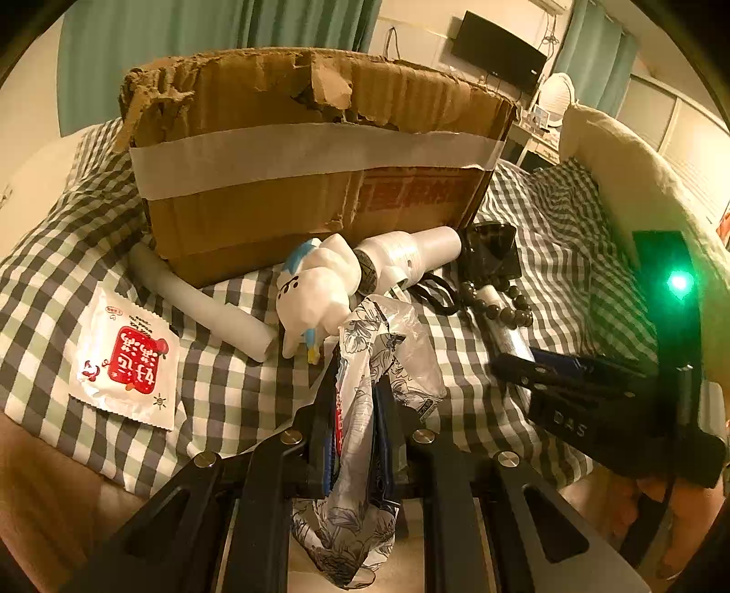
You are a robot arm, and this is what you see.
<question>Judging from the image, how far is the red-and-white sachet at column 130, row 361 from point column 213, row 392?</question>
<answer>About 4.9 cm apart.</answer>
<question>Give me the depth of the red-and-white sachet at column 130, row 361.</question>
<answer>I'd say 10.3 cm.</answer>
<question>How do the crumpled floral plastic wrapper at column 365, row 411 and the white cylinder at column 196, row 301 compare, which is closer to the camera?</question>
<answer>The crumpled floral plastic wrapper is in front.</answer>
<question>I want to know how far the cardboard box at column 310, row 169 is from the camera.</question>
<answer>It's roughly 13.1 cm from the lens.</answer>
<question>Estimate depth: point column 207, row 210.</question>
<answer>Its depth is about 12.4 cm.</answer>
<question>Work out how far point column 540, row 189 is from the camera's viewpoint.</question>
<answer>Estimated at 40.7 cm.</answer>
